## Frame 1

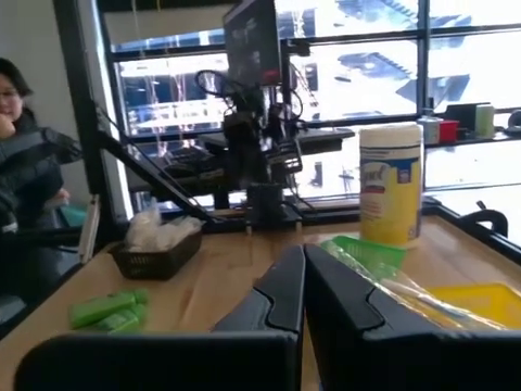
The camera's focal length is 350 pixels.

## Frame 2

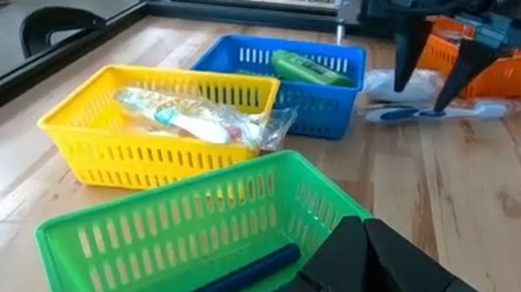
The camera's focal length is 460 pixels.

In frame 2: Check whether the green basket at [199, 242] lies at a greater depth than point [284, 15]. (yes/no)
no

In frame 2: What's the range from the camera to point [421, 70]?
About 0.50 metres from the camera.

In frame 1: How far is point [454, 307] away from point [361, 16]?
That's roughly 3.59 metres.

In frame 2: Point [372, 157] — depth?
Depth: 0.40 metres.

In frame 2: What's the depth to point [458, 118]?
Depth: 0.46 metres.

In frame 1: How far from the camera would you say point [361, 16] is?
Close to 3.32 metres.

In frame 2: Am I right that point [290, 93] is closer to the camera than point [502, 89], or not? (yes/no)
yes

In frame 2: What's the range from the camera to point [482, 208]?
It's roughly 0.33 metres from the lens.

